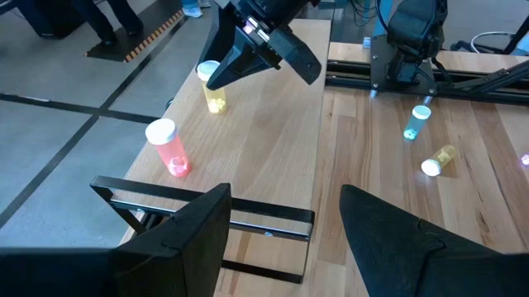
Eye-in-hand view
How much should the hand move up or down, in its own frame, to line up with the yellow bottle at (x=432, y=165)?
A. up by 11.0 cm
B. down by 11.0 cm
B
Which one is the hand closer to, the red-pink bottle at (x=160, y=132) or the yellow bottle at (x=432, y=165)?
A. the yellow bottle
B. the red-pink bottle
B
